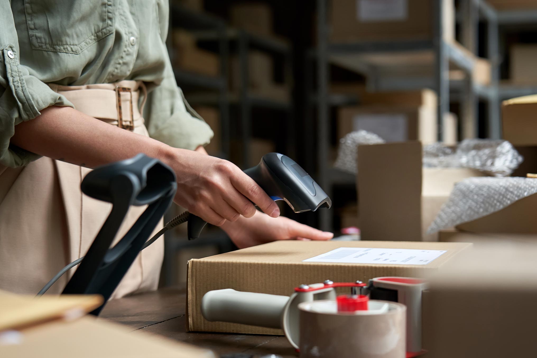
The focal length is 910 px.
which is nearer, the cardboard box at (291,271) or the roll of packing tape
Closer: the roll of packing tape
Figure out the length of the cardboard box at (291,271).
Around 0.354 meters, longest side.
